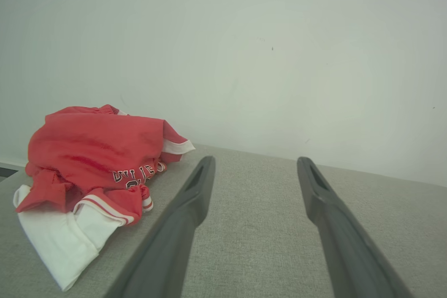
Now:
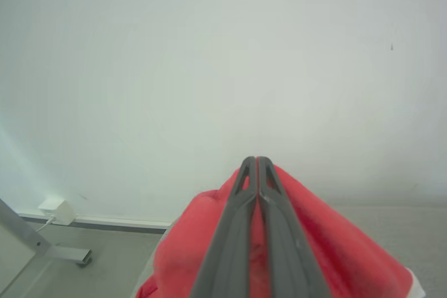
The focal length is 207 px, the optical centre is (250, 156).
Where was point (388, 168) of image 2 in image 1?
[279, 135]
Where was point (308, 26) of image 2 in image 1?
[232, 17]
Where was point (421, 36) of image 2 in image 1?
[298, 43]
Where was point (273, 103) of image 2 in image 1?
[203, 65]
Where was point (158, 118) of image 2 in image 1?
[111, 57]
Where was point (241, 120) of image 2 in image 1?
[178, 74]
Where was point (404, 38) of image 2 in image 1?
[288, 41]
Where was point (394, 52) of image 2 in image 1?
[282, 49]
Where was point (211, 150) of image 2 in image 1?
[150, 94]
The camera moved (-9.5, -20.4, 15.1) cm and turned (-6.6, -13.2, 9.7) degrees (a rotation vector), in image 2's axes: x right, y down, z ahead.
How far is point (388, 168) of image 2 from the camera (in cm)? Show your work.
Match in image 1: (279, 135)
Lens distortion: small
With the camera's turn undone = (279, 135) rotated by (6.6, 13.2, -9.7) degrees = (325, 99)
Disparity in y = 99 − 168 = -69 px
Pixels from centre = 99 − 156 = -57 px
Depth = (focal length × move down − pixels from centre × move ahead) ÷ disparity = (207 × (-20.4) − (-57) × 15.1) ÷ (-69) = (-4222.8 − (-860.7)) ÷ (-69) = -3362.1 ÷ (-69) = 48.7 cm
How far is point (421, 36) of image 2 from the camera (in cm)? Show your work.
Match in image 1: (298, 43)
Lens distortion: too large to triangulate
Estimated depth ≈ 34.3 cm
